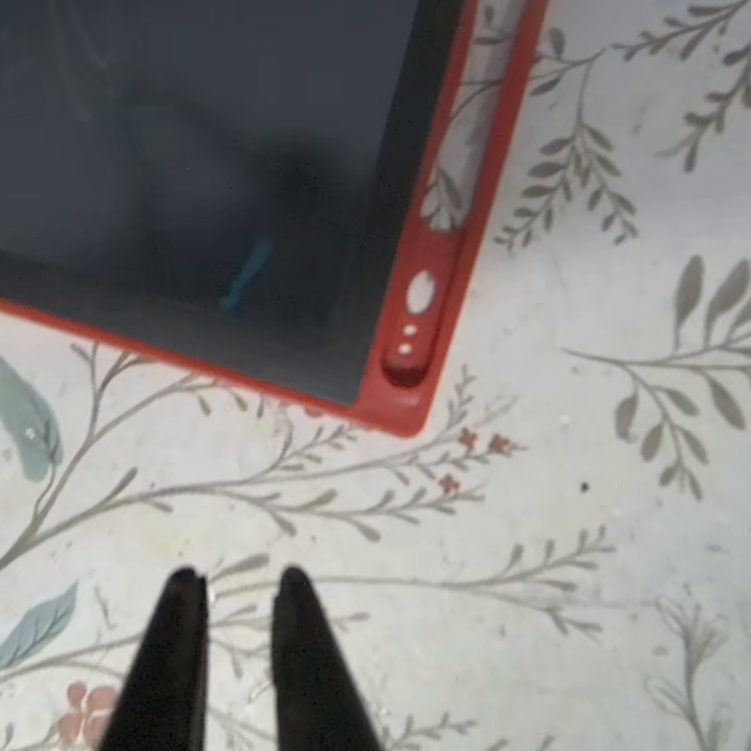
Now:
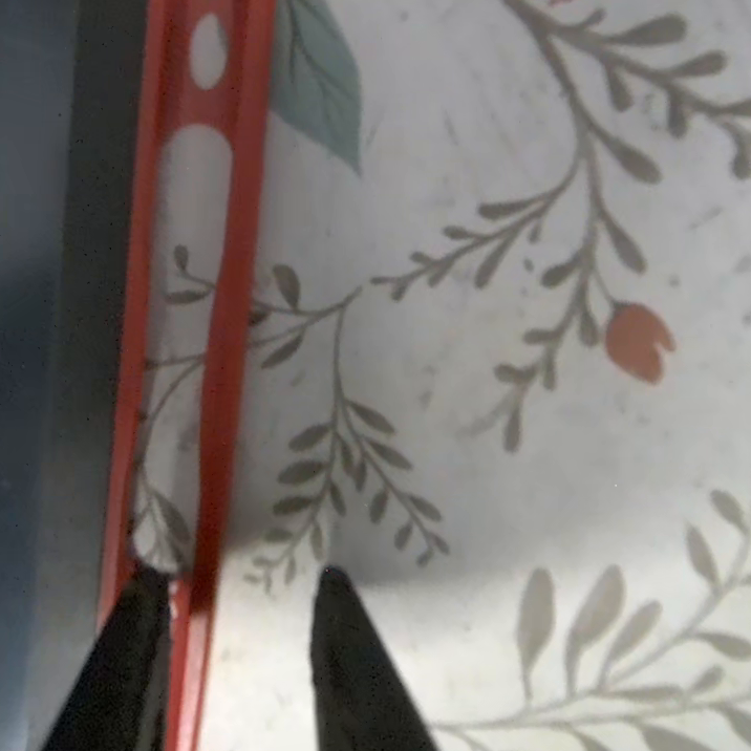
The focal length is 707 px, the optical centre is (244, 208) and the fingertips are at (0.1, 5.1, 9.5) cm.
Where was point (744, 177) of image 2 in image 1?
out of view
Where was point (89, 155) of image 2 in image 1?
out of view
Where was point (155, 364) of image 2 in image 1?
[460, 82]
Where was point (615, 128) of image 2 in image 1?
out of view
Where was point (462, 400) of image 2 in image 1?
[660, 133]
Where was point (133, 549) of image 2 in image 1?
[422, 209]
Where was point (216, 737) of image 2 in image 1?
[456, 354]
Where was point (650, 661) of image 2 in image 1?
out of view
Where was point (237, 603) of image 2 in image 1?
[487, 256]
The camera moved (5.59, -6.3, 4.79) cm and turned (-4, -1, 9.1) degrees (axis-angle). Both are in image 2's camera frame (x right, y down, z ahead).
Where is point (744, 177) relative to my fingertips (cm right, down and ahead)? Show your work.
In image 1: out of view, so can't triangulate
Estimated depth ≈ 9.0 cm
Right of the camera = (x − centre x) × depth ÷ focal length = (744 − 244) × 9.0 ÷ 707 = 6.4 cm
Down from the camera = (y − centre y) × depth ÷ focal length = (177 − 208) × 9.0 ÷ 707 = -0.4 cm
Offset = (right, down, depth) − fingertips = (6.4, -0.4, 9.0) − (0.1, 5.1, 9.5) = (6.3, -5.5, -0.5) cm
Between the fingers? no
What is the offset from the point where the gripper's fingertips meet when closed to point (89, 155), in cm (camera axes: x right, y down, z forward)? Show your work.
In image 1: out of view, so can't triangulate
Estimated depth ≈ 9.3 cm
Right of the camera = (x − centre x) × depth ÷ focal length = (89 − 244) × 9.3 ÷ 707 = -2.0 cm
Down from the camera = (y − centre y) × depth ÷ focal length = (155 − 208) × 9.3 ÷ 707 = -0.7 cm
Offset = (right, down, depth) − fingertips = (-2.0, -0.7, 9.3) − (0.1, 5.1, 9.5) = (-2.1, -5.8, -0.2) cm
Between the fingers? no
